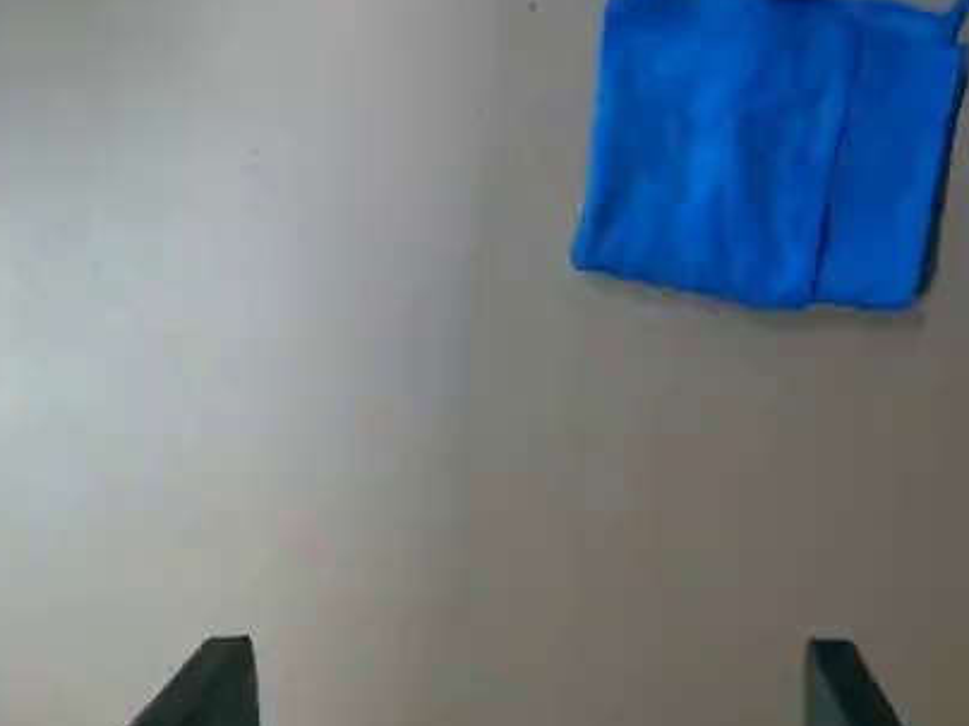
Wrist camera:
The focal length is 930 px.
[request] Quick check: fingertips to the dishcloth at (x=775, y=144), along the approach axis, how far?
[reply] Something like 309 millimetres.
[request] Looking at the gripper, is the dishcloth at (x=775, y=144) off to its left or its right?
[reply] Should be right.
